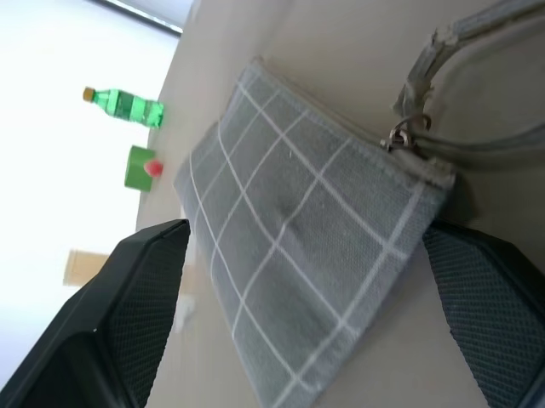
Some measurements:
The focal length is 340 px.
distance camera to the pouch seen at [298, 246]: 13.1cm
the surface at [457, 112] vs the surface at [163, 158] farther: the surface at [163, 158]
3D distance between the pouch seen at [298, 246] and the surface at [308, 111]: 6.0cm
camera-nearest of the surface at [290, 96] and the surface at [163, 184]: the surface at [290, 96]
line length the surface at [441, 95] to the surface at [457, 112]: 0.9cm
